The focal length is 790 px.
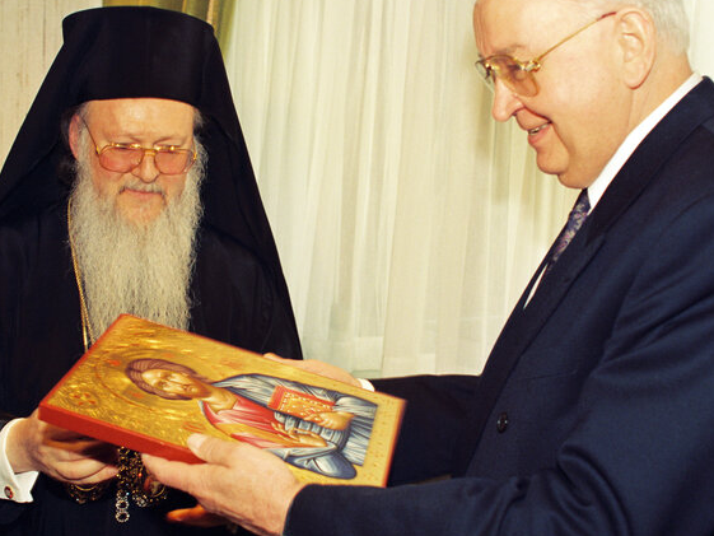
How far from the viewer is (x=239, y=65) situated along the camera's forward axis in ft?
11.5

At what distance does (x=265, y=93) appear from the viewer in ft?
11.5

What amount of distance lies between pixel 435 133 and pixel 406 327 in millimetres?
779

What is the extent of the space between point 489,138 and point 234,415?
1832 millimetres

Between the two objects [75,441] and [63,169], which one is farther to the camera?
[63,169]

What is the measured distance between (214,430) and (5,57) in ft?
8.00

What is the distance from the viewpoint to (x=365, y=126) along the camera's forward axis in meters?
3.31

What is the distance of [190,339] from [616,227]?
40.8 inches

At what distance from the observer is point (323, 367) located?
2.23 meters

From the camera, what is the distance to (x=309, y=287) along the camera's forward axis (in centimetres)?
347

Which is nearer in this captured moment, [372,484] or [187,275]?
[372,484]

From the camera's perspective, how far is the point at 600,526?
4.18 ft

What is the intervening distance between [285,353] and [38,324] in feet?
2.60

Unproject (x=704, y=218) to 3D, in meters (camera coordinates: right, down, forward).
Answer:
(0.56, -0.08, 1.31)

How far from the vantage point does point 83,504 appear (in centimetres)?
224

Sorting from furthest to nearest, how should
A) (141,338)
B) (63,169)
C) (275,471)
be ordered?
(63,169) → (141,338) → (275,471)

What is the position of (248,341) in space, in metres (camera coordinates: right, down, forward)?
(-0.37, 0.25, 2.69)

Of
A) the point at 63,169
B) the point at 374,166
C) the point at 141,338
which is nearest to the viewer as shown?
the point at 141,338

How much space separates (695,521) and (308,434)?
745 mm

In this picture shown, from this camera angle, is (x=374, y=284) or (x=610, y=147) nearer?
(x=610, y=147)

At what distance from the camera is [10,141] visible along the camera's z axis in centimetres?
339

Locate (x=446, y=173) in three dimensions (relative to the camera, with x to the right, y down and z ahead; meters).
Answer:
(0.35, -0.37, 3.14)

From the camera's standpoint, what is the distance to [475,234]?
3.14 metres
